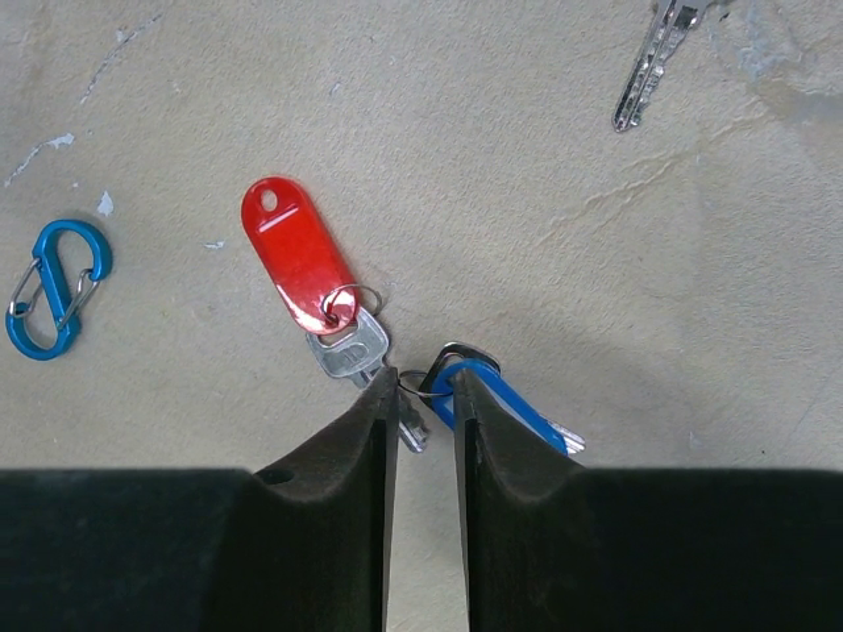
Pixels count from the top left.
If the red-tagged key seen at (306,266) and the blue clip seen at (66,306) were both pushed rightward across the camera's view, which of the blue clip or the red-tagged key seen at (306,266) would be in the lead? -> The red-tagged key.
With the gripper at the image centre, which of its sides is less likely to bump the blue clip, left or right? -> Right.
